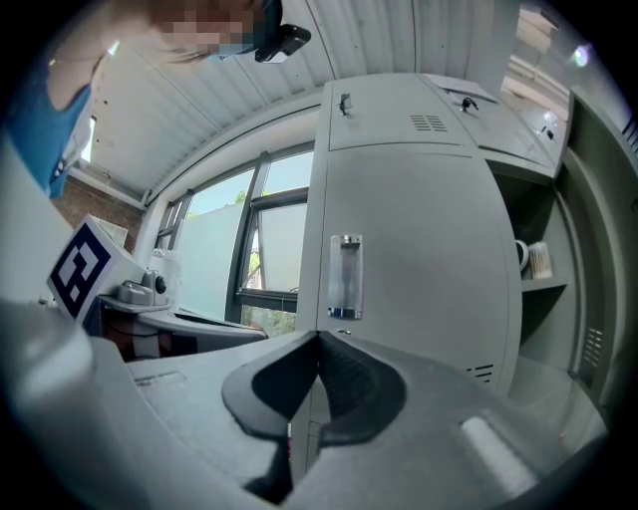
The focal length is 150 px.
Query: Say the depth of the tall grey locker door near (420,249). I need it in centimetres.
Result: That's 17 cm.
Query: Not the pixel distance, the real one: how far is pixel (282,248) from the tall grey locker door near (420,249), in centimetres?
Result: Just about 120 cm.
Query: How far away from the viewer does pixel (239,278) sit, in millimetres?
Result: It's about 1217 mm away.
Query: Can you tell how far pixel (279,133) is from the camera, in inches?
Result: Close to 51 in.
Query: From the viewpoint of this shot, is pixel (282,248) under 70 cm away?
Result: no
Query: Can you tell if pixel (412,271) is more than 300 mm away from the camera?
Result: no
